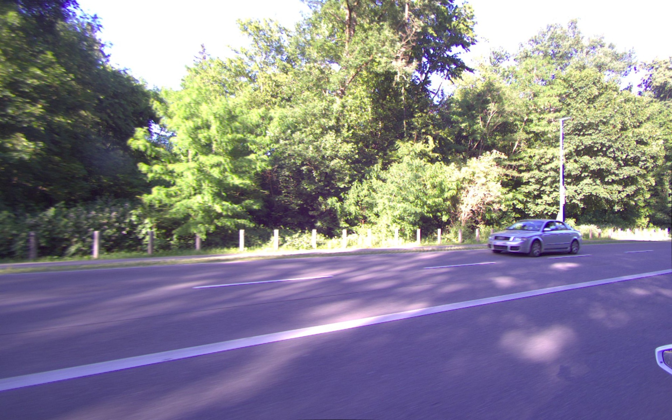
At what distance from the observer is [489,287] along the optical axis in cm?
693

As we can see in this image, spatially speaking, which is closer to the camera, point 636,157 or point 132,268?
point 132,268

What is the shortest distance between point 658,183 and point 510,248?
1558 inches

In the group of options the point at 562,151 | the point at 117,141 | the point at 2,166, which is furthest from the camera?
the point at 562,151

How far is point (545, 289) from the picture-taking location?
670cm

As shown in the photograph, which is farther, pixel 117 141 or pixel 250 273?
pixel 117 141

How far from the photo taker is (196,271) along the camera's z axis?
795 cm

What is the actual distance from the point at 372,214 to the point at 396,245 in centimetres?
486

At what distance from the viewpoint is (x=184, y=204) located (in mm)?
13176

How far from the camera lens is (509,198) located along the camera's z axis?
29101 millimetres

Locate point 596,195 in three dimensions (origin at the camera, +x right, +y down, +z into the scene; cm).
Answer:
(2094, -132, 2796)

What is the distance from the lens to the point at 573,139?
26152mm

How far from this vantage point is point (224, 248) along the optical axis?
13996 millimetres

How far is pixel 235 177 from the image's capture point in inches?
590

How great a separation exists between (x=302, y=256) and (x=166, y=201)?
816cm

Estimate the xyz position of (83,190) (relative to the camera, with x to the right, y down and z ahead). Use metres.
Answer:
(-10.23, -0.84, 13.83)

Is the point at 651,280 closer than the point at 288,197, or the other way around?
the point at 651,280

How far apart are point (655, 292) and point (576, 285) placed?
128 centimetres

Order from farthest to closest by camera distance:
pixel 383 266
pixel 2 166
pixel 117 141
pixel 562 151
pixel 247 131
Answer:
pixel 562 151 > pixel 117 141 > pixel 247 131 > pixel 2 166 > pixel 383 266

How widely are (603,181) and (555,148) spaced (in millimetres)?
5380

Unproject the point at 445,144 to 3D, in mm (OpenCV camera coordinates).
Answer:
(9263, -5734, 29972)

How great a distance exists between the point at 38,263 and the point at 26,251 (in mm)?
3137

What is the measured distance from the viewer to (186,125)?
12685mm
